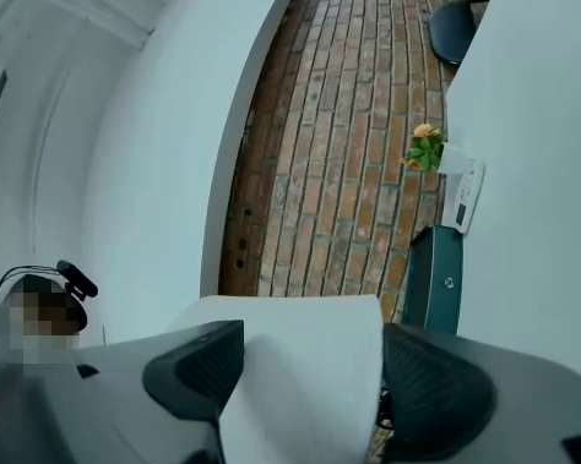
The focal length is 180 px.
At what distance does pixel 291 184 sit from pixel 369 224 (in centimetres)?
29.0

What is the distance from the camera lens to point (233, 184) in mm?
707

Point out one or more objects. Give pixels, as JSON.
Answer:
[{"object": "shade", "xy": [299, 437]}]

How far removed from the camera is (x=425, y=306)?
0.289 metres

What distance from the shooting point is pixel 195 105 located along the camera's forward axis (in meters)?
0.597

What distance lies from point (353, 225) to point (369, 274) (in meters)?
0.160

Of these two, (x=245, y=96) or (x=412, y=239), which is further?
(x=245, y=96)

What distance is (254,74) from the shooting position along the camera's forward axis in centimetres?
59.2

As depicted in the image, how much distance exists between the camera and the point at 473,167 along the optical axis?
265 millimetres

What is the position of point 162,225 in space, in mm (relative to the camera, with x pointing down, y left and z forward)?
(-24, 488, 650)

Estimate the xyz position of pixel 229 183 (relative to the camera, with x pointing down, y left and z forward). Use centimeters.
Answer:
(-17.5, 21.9, 65.1)

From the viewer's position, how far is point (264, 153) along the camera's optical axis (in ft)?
2.157

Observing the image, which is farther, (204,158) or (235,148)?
(235,148)

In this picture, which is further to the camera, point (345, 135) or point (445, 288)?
point (345, 135)

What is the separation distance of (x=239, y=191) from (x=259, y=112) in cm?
32.7

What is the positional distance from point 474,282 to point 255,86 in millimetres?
903

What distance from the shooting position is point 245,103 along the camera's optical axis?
1.990 ft

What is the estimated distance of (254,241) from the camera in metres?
0.677
